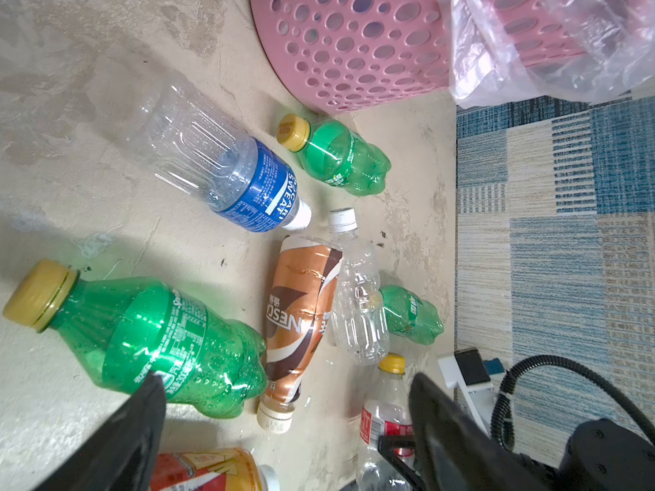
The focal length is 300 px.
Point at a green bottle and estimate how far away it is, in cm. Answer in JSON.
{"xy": [131, 326], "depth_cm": 15.7}
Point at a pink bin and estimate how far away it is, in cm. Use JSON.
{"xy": [355, 39], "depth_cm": 24.3}
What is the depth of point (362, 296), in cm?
31.9
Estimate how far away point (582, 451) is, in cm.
23.1
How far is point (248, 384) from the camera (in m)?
0.203
